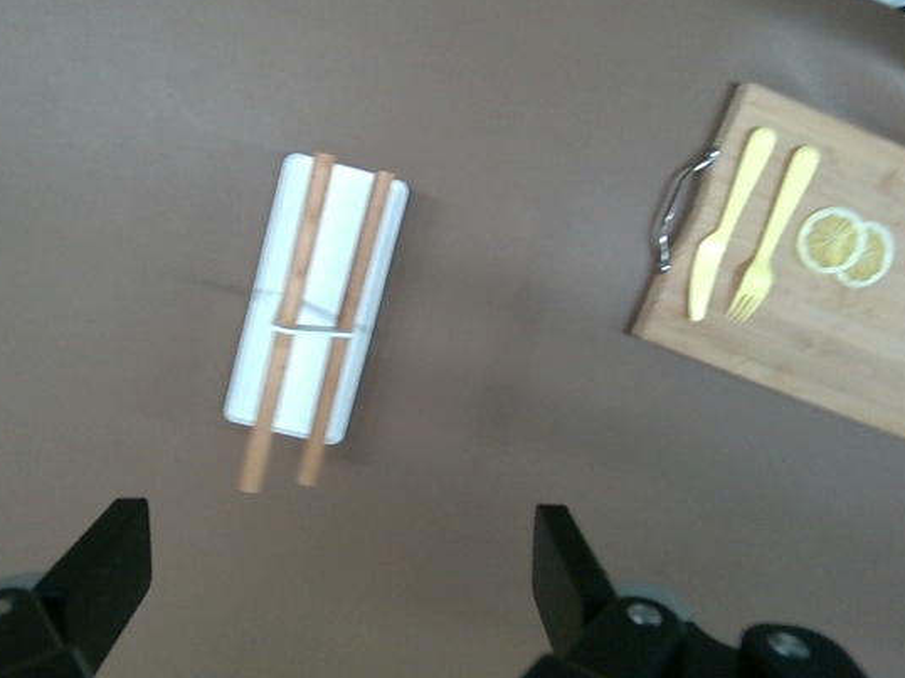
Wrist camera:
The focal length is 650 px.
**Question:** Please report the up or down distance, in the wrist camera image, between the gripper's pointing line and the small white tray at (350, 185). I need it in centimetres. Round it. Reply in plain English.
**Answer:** Moving 12 centimeters up aligns it.

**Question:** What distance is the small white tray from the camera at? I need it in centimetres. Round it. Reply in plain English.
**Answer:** Somewhere near 56 centimeters.

